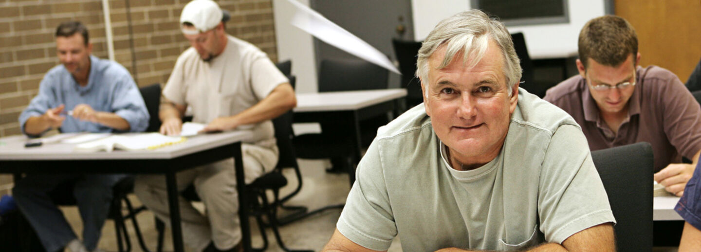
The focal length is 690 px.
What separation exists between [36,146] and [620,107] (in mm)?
2586

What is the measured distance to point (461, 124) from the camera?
50.9 inches

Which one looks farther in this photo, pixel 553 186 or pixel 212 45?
pixel 212 45

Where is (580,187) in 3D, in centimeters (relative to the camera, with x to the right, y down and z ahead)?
(42, 11, 125)

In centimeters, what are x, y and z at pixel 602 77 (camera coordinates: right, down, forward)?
(73, -14, 199)

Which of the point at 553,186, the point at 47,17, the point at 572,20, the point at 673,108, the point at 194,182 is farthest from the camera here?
the point at 572,20

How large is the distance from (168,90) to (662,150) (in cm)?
251

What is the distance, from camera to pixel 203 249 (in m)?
3.43

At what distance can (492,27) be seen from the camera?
127 centimetres

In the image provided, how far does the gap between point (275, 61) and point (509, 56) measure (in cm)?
581

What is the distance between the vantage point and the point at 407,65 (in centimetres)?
439

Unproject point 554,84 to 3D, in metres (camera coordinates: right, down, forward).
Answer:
(1.34, -0.27, 4.50)

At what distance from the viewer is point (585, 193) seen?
1.24 metres

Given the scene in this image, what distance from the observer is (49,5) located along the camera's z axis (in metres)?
4.79

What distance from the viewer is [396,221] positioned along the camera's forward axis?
4.63 ft

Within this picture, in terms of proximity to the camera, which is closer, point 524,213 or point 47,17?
point 524,213

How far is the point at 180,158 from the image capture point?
9.40 feet

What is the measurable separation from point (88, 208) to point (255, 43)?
354 cm

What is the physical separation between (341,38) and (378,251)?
465 mm

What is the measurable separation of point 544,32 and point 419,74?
5016 mm

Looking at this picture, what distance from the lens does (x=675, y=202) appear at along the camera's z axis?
1.64 m

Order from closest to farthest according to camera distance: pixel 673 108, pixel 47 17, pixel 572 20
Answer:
pixel 673 108
pixel 47 17
pixel 572 20

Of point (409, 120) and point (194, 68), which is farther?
point (194, 68)
